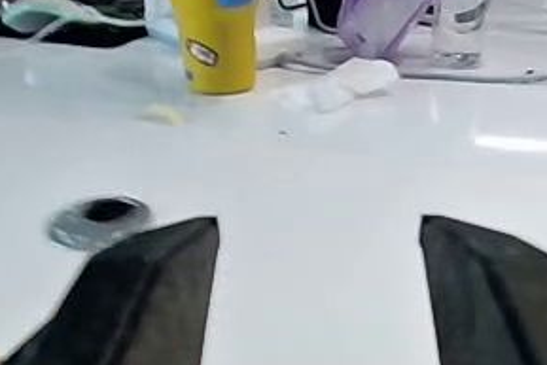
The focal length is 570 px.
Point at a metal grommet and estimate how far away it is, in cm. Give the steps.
Location: (89, 225)
Edges: (52, 239), (146, 208)
Apparent span = √((146 − 52)² + (239 − 208)²) = 99 px
True span ≈ 5.5 cm
Depth = focal length × true span ÷ apparent span = 570 × 5.5 ÷ 99 = 31.7 cm
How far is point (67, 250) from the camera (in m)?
0.314
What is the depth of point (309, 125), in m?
0.481
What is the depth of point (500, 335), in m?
0.066
